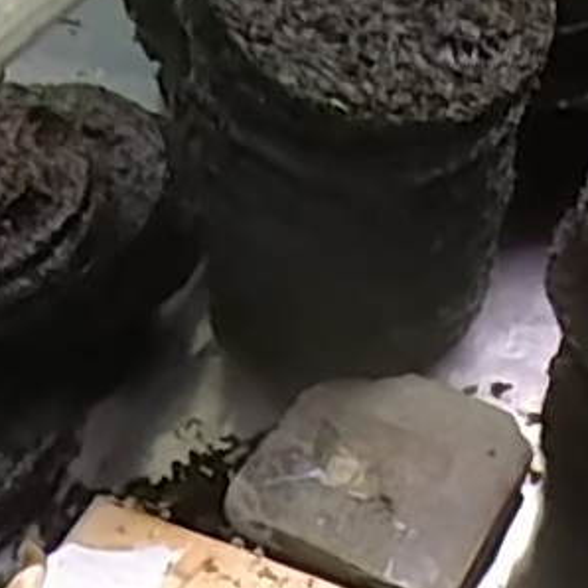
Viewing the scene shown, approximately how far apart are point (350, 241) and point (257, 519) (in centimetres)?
17.4

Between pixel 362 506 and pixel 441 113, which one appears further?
pixel 362 506

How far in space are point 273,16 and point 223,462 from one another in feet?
0.959

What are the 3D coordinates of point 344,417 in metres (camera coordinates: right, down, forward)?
(0.032, 0.078, 0.742)

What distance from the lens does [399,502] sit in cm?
69.2

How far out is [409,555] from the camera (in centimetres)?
66.6

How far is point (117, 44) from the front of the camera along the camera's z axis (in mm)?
1126

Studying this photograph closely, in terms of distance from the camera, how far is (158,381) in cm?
82.8

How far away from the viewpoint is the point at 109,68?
1133 mm

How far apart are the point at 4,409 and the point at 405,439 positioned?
246 mm

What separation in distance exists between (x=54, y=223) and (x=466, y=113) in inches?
9.91

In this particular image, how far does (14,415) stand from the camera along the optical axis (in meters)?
0.734

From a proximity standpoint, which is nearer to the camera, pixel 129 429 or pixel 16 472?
pixel 16 472

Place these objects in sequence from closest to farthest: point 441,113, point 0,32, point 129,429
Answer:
point 441,113
point 129,429
point 0,32

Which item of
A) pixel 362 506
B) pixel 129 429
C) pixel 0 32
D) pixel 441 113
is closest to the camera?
pixel 441 113

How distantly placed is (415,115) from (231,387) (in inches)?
11.32

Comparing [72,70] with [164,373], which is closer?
[164,373]

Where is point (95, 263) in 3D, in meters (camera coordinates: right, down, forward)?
(-0.126, -0.020, 0.757)

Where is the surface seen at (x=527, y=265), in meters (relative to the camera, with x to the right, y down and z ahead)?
(0.174, -0.021, 0.858)

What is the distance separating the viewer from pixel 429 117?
23.79 inches

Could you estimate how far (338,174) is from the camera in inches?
24.48

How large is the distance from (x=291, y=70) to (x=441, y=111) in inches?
3.20

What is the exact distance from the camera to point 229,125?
24.95 inches
